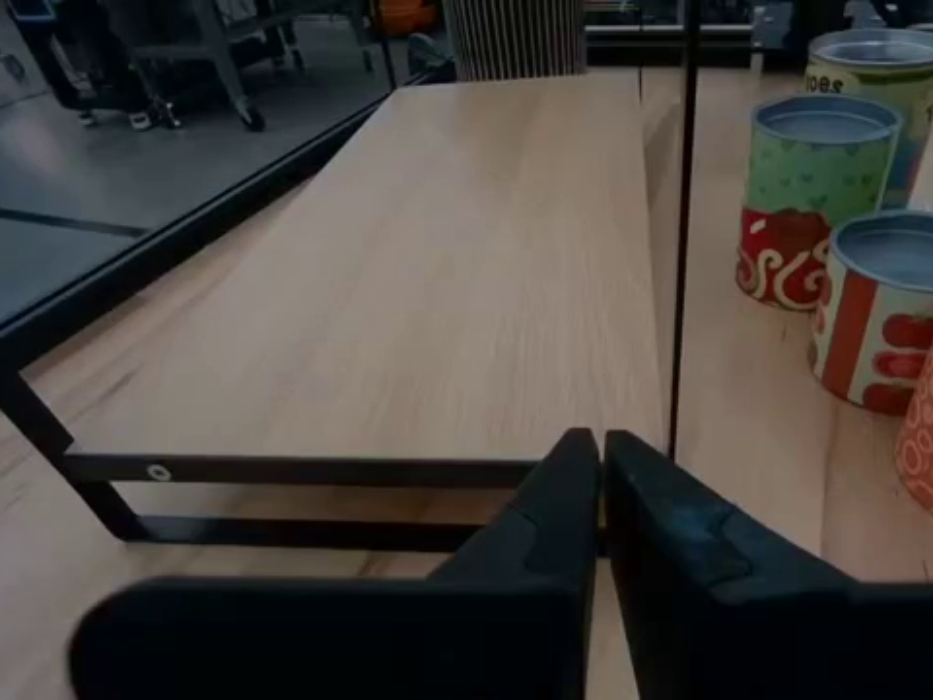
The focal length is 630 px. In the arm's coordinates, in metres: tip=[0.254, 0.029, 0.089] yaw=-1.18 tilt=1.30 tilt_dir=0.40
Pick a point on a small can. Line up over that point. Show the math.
Small can: pixel (809, 193)
Where the gripper would land: (610, 637)
Offset right in the picture: about 0.098 m
Offset up in the picture: about 0.178 m
Picture right, in the arm's axes = (cos(yaw), sin(yaw)) = (cos(-1.18), sin(-1.18)) = (0.381, -0.925)
Picture up, in the arm's axes = (-sin(yaw), cos(yaw)) = (0.925, 0.381)
Move = offset right * picture right + offset up * picture up = 0.098 * (0.381, -0.925) + 0.178 * (0.925, 0.381) = (0.202, -0.023) m
Target = tip + move = (0.254, 0.029) + (0.202, -0.023) = (0.456, 0.006) m
Distance to move = sqrt(0.202^2 + (-0.023)^2) = 0.203 m
Lined up before moving (within 0.02 m)? 0.203 >= 0.02, so no
